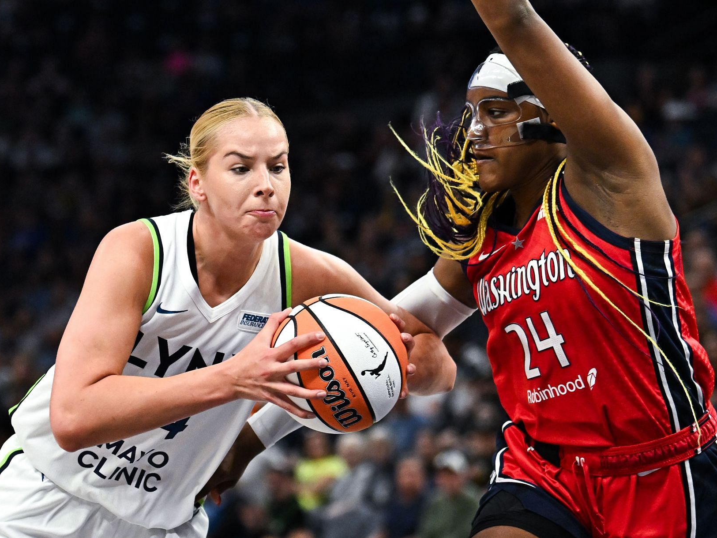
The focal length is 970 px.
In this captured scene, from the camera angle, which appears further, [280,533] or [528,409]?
[280,533]

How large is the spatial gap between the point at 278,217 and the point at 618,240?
112cm

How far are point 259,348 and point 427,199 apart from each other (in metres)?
1.17

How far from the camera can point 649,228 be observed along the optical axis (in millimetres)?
2904

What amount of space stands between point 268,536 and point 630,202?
624 centimetres

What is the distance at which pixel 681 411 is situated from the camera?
3.00m

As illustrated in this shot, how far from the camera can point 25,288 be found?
1428cm

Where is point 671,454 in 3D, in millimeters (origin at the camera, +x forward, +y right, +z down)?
(2994, 971, 577)

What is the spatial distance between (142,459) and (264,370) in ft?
3.15

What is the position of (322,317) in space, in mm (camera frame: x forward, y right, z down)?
(3087, -114, 155)

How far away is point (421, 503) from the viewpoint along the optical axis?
8012 mm

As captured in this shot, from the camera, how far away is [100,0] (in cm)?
1770

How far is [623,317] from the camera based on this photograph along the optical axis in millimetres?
2950

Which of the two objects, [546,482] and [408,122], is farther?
[408,122]

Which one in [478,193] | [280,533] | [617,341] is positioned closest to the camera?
[617,341]

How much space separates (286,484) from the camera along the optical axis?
863cm

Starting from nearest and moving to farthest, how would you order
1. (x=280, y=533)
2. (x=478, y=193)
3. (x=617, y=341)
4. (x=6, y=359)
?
1. (x=617, y=341)
2. (x=478, y=193)
3. (x=280, y=533)
4. (x=6, y=359)

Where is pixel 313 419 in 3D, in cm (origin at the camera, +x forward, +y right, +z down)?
(308, -14, 48)

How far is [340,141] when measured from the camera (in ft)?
49.0

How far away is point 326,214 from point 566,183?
10451 millimetres

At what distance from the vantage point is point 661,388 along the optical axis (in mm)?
2967

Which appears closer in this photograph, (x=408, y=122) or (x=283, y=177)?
(x=283, y=177)

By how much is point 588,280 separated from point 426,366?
95 cm
